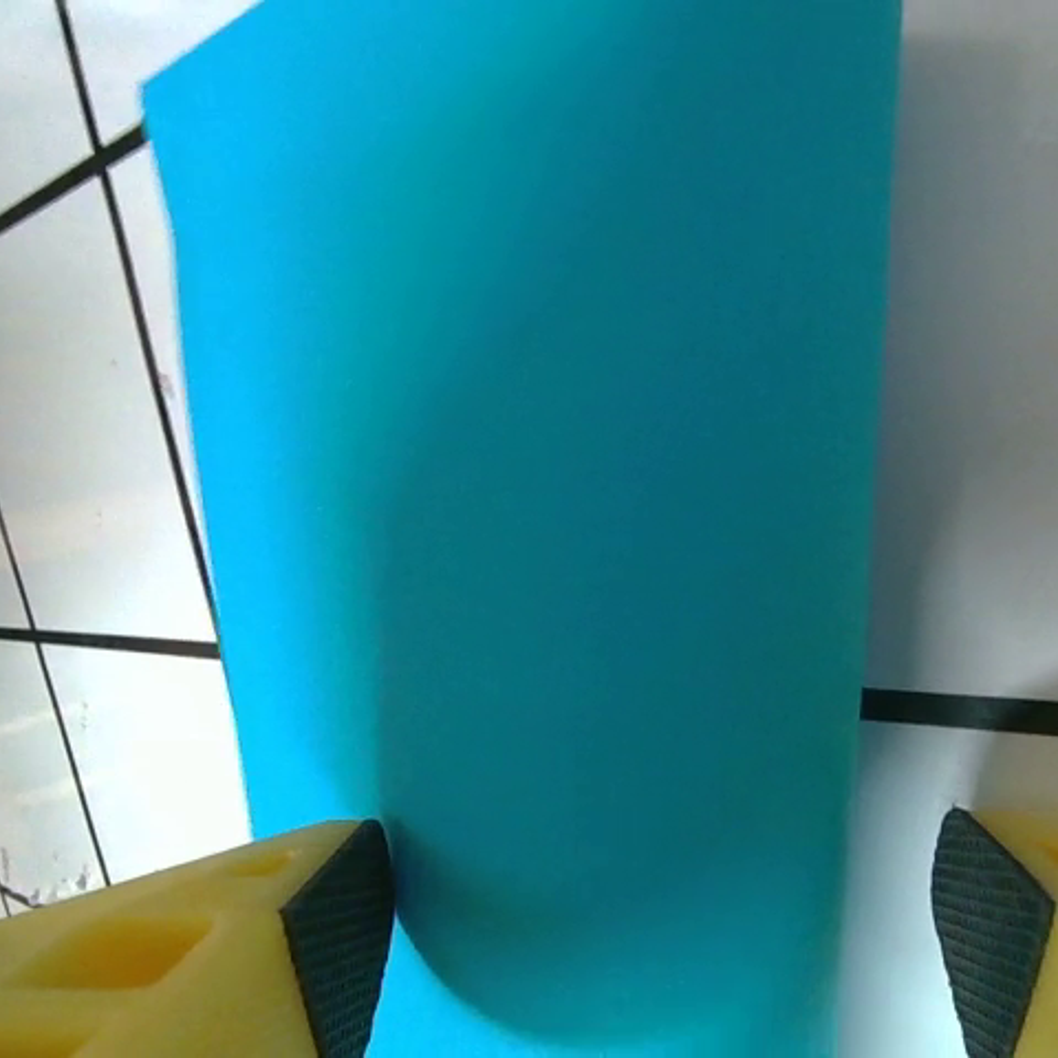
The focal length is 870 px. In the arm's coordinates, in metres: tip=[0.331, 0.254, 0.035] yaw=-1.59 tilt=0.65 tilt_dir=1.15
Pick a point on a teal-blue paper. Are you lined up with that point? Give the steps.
Teal-blue paper: pixel (534, 263)
Where the gripper would land if it went straight down: (662, 859)
Error right in the picture ≈ -0.009 m
Error up in the picture ≈ 0.061 m
Picture right, in the arm's axes = (cos(yaw), sin(yaw)) = (cos(-1.59), sin(-1.59)) = (-0.019, -1.000)
Picture up, in the arm's axes = (-sin(yaw), cos(yaw)) = (1.000, -0.019)
Move = error right × picture right + error up × picture up = -0.009 × (-0.019, -1.000) + 0.061 × (1.000, -0.019) = (0.061, 0.008) m
Goal = tip + move = (0.331, 0.254) + (0.061, 0.008) = (0.392, 0.262) m
Length of the move = √(0.061² + 0.008²) = 0.062 m
Lined up (within 0.02 m)? 0.062 ≥ 0.02, so no
